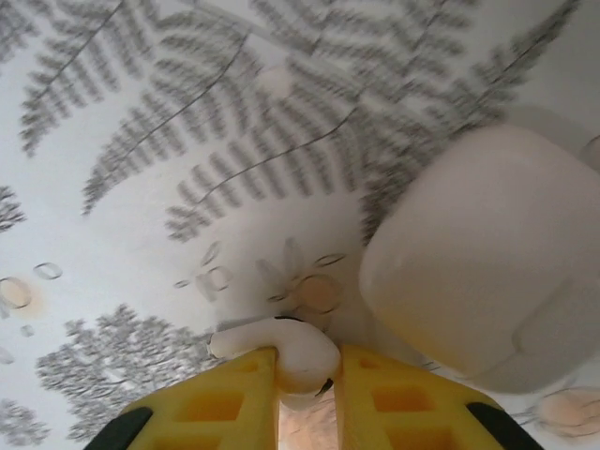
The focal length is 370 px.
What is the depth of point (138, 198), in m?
0.09
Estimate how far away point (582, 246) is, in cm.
6.4
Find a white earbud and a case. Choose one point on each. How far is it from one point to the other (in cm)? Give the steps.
White earbud: pixel (291, 347), depth ≈ 8.4 cm
Case: pixel (487, 272), depth ≈ 6.9 cm
Difference in the image plane ≈ 4.2 cm
Depth difference = 8.4 − 6.9 = 1.5 cm
Straight-line distance = √(difference in the image plane² + depth difference²) = √(4.2² + 1.5²) = 4.5 cm
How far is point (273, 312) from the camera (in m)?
0.09
